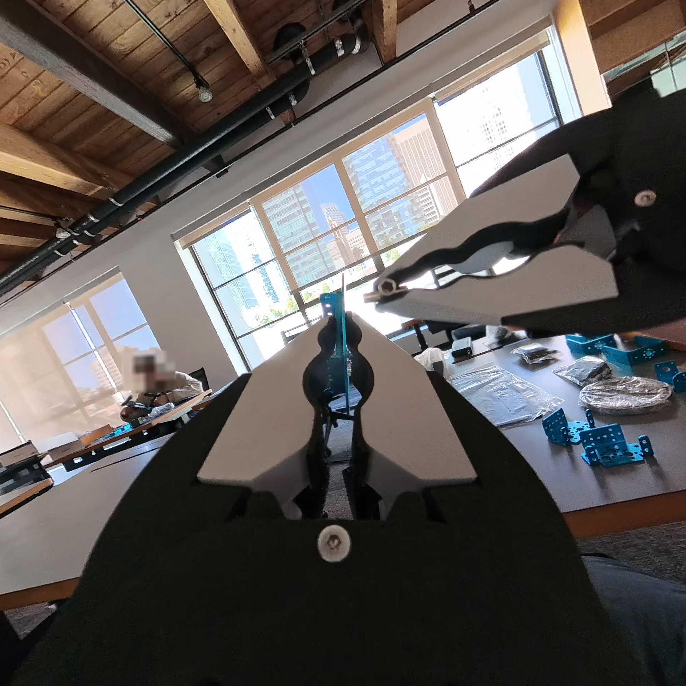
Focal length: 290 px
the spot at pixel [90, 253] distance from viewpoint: 13.8 feet
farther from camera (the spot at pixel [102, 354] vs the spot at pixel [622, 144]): the spot at pixel [102, 354]
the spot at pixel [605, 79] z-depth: 8.7 feet
